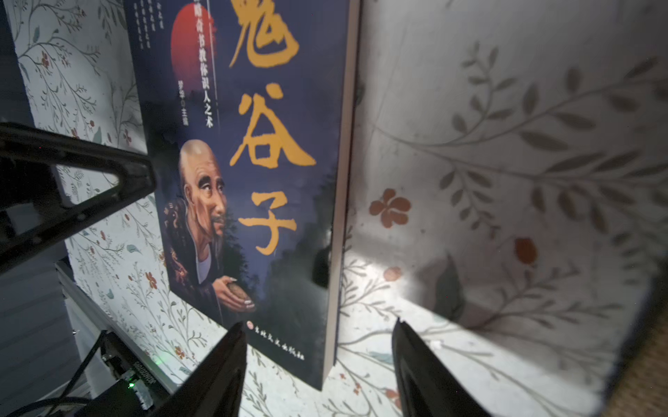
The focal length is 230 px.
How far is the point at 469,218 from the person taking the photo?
0.089m

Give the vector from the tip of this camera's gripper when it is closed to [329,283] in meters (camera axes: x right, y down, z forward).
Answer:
(0.002, -0.017, 0.013)

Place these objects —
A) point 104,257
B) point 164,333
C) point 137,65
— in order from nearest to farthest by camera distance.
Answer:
point 137,65
point 164,333
point 104,257

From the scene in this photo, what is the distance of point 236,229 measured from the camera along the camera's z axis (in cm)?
12.8

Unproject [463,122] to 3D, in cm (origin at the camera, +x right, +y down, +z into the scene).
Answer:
(5.0, -2.7, 8.3)

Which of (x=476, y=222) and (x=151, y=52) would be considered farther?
(x=151, y=52)

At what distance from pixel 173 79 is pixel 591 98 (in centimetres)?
17.2

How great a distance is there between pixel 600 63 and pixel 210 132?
0.147 meters

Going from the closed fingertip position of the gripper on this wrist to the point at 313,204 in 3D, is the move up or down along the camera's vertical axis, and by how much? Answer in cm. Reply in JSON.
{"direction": "up", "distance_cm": 5.1}

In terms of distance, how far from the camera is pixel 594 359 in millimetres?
81

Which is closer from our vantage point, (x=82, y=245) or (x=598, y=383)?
(x=598, y=383)

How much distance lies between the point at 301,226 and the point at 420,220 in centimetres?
5.1

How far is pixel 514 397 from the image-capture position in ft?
0.316

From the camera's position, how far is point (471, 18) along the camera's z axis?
0.076m

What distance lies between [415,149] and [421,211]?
24 millimetres

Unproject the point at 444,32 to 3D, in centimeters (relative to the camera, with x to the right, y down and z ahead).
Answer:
(4.2, -5.5, 8.0)

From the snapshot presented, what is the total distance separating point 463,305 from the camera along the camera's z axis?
0.097 metres

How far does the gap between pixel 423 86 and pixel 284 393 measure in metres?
0.203

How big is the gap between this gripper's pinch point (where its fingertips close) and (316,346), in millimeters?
30

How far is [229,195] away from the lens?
125 millimetres

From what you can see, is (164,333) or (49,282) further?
(49,282)

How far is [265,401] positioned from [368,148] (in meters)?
0.202

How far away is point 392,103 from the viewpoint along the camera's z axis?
9.3cm

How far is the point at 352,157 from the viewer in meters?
0.106

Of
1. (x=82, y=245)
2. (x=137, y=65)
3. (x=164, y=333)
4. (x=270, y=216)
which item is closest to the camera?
(x=270, y=216)

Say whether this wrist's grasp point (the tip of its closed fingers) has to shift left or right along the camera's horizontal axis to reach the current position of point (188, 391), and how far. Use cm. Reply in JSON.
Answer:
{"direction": "left", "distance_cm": 3.7}

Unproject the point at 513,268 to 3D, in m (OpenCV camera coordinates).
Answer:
(0.070, 0.022, 0.086)
